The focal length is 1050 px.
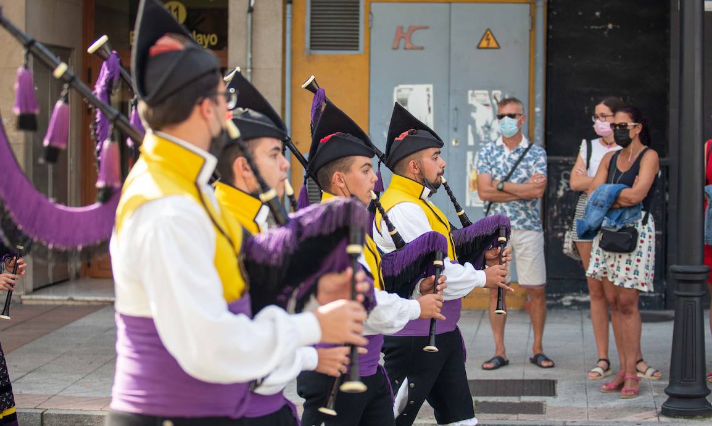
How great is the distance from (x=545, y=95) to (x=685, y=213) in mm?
3931

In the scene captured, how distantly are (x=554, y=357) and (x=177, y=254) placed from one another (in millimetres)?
6394

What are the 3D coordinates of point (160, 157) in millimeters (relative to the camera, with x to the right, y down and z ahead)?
(-522, -148, 2825)

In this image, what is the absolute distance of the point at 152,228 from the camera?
268 cm

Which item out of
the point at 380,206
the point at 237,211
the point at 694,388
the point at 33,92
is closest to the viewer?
the point at 33,92

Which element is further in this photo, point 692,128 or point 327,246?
point 692,128

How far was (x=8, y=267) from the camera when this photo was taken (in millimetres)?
5776

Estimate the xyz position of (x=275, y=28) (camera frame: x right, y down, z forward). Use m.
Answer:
(-0.83, -1.89, 10.81)

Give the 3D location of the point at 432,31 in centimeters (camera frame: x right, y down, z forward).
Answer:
(78, -185, 1070)

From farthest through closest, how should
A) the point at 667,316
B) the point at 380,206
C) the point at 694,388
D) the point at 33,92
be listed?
the point at 667,316 > the point at 694,388 > the point at 380,206 > the point at 33,92

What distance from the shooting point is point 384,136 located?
1087 centimetres

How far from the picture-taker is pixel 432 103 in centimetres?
1073

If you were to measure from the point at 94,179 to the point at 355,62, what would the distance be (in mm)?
3599

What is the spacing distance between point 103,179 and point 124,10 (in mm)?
9616

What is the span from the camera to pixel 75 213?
9.67ft

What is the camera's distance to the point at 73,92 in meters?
11.4

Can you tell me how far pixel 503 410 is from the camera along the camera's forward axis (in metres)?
7.16

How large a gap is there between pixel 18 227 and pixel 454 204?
3275 mm

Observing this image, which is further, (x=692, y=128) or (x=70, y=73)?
(x=692, y=128)

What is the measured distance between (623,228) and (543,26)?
363cm

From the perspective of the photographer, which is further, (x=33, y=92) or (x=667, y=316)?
(x=667, y=316)

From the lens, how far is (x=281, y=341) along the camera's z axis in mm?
2763

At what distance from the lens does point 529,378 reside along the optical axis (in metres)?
7.90
